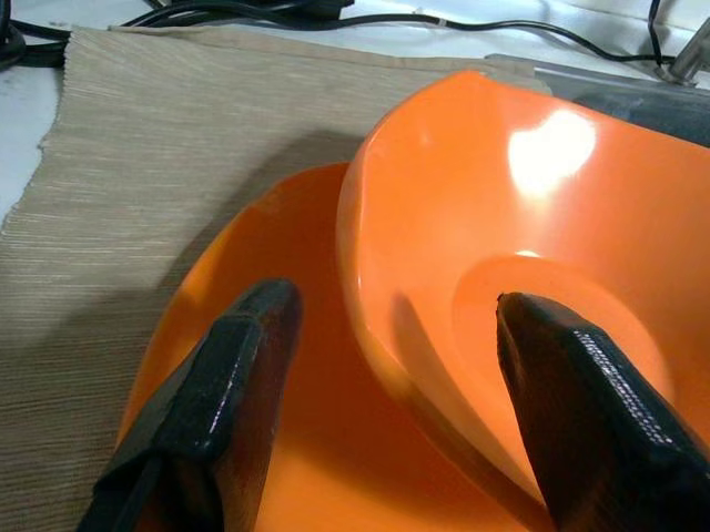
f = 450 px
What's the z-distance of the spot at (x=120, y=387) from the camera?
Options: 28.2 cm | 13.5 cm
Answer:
13.5 cm
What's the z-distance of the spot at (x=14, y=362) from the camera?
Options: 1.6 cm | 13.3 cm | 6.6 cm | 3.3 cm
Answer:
13.3 cm
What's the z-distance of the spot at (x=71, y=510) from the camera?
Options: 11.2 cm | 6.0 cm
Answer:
11.2 cm
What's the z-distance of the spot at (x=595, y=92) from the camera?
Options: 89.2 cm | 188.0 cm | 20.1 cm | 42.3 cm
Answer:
42.3 cm
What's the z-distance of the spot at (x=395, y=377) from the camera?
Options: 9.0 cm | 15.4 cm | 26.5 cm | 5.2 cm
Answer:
9.0 cm
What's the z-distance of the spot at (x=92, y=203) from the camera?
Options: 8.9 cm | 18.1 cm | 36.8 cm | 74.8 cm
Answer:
18.1 cm
